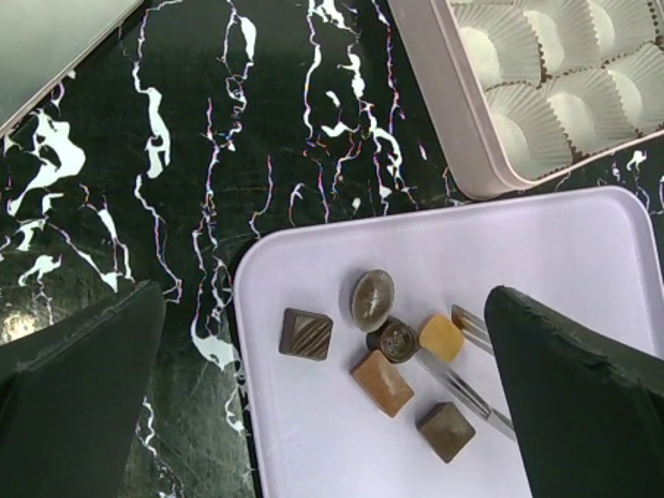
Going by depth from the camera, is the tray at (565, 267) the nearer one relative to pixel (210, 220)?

no

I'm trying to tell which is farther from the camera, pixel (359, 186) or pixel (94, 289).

pixel (359, 186)

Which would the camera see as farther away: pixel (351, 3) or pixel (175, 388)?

pixel (351, 3)

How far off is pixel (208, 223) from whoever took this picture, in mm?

about 328 millimeters

